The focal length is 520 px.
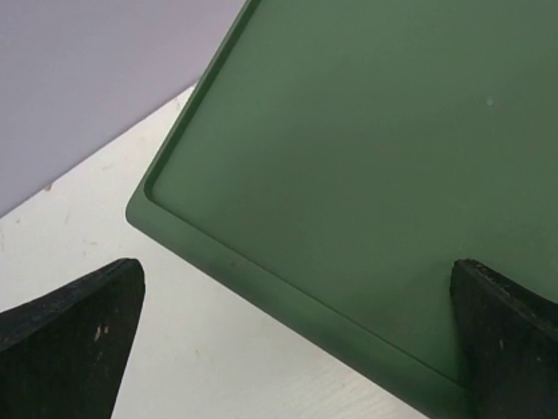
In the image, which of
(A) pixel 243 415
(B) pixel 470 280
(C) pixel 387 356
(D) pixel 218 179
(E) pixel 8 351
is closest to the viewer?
(E) pixel 8 351

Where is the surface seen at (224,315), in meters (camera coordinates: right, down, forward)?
(-0.041, 0.082, 0.407)

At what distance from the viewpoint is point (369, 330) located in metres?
0.156

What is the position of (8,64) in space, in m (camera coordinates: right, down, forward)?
(-0.185, -0.100, 0.371)

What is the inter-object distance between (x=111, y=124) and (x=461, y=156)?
374 mm

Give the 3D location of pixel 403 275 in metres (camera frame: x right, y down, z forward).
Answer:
(0.038, 0.020, 0.157)

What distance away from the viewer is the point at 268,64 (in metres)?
0.193

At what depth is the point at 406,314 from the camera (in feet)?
0.503

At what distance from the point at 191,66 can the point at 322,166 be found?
0.305 meters

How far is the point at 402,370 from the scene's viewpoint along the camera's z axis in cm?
15.0

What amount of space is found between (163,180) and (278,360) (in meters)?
0.226

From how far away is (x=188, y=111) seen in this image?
19.8 cm

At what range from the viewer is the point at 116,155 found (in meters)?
0.482

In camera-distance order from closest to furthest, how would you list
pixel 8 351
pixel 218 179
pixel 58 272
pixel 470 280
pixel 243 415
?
pixel 8 351 → pixel 470 280 → pixel 218 179 → pixel 243 415 → pixel 58 272

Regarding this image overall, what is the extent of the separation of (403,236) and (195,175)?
0.079 metres

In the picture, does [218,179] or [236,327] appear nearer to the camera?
[218,179]

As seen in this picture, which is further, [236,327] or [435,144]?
[236,327]

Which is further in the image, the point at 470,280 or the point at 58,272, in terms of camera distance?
the point at 58,272

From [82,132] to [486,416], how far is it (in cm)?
42.0

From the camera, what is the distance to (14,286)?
1.616ft

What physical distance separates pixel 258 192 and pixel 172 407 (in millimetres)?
285

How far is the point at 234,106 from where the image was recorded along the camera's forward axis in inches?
7.63

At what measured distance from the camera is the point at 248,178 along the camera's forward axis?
184 mm
